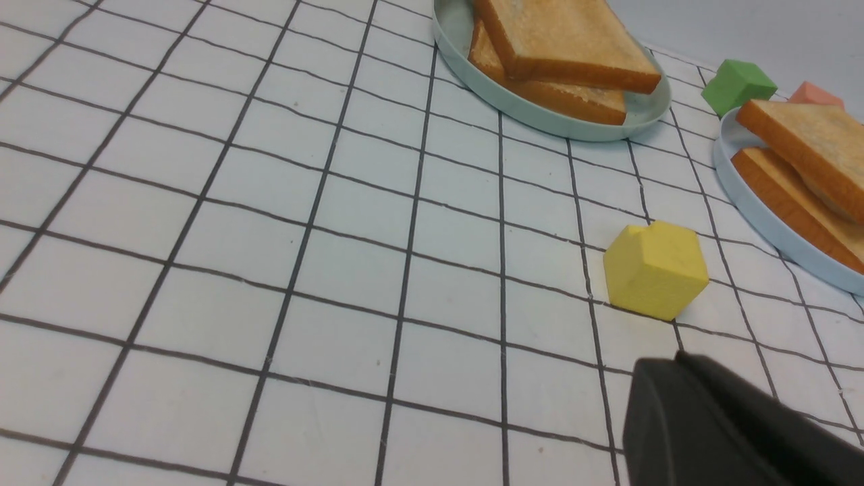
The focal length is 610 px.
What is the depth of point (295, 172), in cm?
30.2
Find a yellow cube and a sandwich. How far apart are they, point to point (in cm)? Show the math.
Yellow cube: pixel (654, 269), depth: about 28.7 cm
Sandwich: pixel (804, 154), depth: about 40.6 cm
Difference across the image: about 15.9 cm
Depth difference = 40.6 - 28.7 = 11.9 cm
Distance = sqrt(difference across the image^2 + depth difference^2) = sqrt(15.9^2 + 11.9^2) = 19.9 cm
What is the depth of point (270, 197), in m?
0.285
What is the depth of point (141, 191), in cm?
26.4
